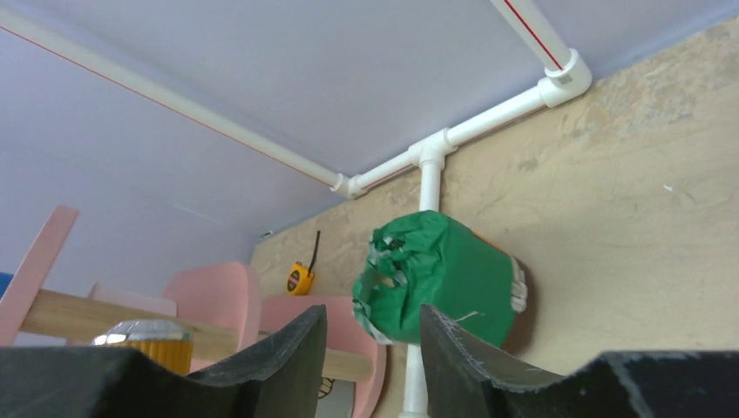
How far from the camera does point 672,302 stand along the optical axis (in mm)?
277

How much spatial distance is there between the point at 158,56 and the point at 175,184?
0.36 m

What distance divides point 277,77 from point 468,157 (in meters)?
0.26

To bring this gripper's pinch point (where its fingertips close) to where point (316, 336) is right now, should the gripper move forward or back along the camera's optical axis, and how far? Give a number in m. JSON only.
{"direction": "back", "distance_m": 0.024}

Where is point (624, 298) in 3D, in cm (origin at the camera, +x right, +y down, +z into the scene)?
(20.0, 6.8, 30.1)

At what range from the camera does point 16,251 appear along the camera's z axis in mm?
645

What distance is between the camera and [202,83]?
0.48 metres

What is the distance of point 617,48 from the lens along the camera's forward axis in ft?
1.22

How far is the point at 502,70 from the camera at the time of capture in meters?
0.42

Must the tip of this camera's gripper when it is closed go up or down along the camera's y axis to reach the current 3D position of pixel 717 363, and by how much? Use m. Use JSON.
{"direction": "up", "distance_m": 0.023}

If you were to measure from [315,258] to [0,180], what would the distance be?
56.4cm

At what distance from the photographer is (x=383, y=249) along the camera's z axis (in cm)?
32.9

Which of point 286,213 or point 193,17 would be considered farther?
point 286,213

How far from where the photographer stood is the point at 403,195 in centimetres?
56.4

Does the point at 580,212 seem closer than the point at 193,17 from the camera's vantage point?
Yes

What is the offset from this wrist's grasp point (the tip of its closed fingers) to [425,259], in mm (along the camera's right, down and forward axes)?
(42, 1, 154)

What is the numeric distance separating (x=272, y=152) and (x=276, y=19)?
206mm

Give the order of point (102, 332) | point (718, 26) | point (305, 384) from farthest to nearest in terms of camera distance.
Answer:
point (718, 26), point (102, 332), point (305, 384)

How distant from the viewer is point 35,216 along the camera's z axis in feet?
2.21

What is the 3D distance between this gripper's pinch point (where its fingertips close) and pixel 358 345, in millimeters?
349

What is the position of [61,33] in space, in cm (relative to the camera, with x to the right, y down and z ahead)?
(-35.3, -20.2, 41.9)

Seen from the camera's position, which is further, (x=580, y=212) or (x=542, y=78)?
(x=542, y=78)

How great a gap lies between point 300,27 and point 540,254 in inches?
13.30

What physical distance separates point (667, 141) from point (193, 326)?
1.438 ft

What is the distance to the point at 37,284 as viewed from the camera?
0.26 m

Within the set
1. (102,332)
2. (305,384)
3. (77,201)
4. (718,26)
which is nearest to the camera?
(305,384)

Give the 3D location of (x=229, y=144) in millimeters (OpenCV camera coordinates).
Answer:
(-237, -111, 609)
